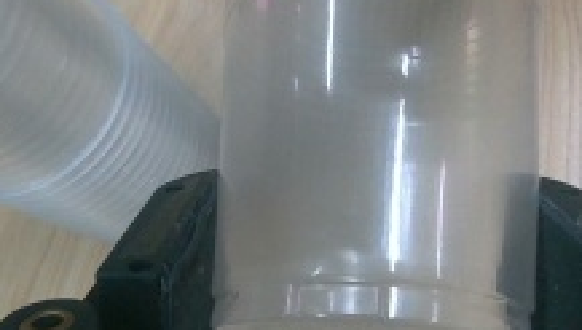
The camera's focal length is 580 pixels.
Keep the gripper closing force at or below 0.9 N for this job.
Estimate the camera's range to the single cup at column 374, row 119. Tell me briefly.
Looks like 0.079 meters.

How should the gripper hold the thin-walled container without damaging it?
gently, with light force

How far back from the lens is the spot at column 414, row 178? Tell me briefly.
0.078 meters or so.

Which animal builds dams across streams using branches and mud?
the beaver

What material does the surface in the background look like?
light wood

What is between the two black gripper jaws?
a clear cup

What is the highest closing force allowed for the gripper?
0.9 N

